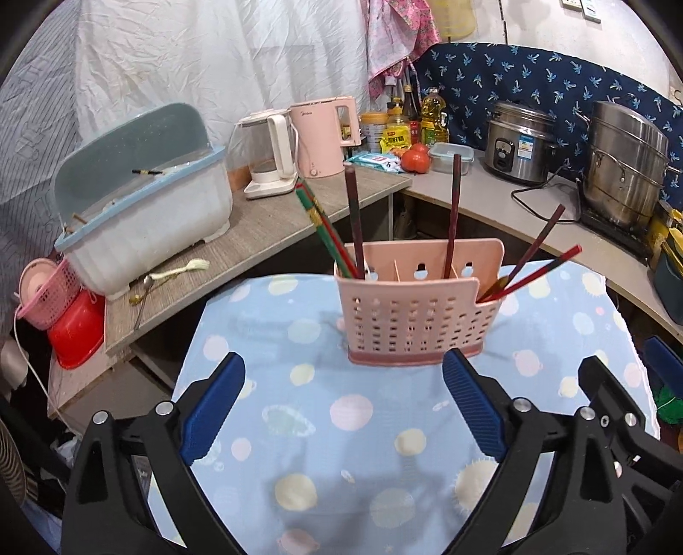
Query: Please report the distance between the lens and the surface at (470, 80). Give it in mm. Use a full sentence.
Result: The z-distance from the camera to the surface at (470, 80) is 789 mm.
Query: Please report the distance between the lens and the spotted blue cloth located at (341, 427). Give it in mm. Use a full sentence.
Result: The z-distance from the camera to the spotted blue cloth located at (341, 427) is 269 mm.
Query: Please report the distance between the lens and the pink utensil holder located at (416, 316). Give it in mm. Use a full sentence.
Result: The z-distance from the camera to the pink utensil holder located at (416, 316) is 259 mm.
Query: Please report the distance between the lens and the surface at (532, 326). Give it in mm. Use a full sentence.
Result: The z-distance from the camera to the surface at (532, 326) is 318 mm.
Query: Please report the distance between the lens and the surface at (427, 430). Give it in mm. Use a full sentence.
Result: The z-distance from the camera to the surface at (427, 430) is 251 mm.
